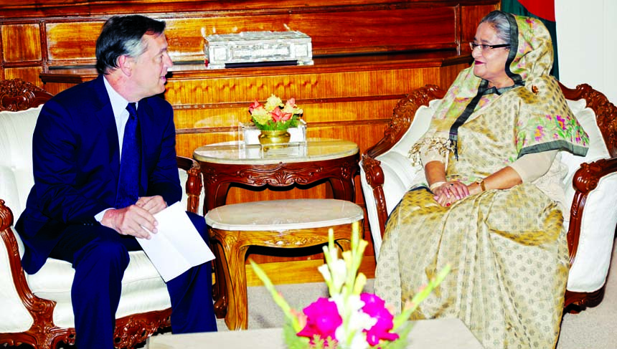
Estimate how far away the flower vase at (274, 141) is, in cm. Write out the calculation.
Edge pixels: (258, 140), (290, 139)
Physical size ≈ 15.6 cm
Size in pixels = √((290 - 258)² + (140 - 139)²) = 32 px
Focal length ≈ 760 px
Distance from the camera = focal length × physical size / size in pixels = 760 × 15.6 / 32 = 370.5 cm
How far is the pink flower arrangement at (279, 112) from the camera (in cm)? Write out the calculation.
Edge pixels: (248, 112), (302, 110)
Physical size ≈ 26.6 cm
Size in pixels = √((302 - 248)² + (112 - 110)²) = 54 px
Distance from the camera = focal length × physical size / size in pixels = 760 × 26.6 / 54 = 374.4 cm
